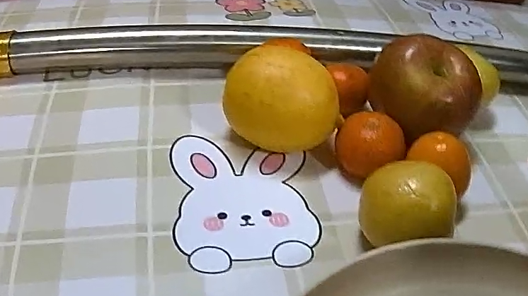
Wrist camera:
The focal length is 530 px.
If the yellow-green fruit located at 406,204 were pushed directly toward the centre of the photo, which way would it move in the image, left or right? left
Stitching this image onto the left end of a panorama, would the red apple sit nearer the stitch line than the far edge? yes
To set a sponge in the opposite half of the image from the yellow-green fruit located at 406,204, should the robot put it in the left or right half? left
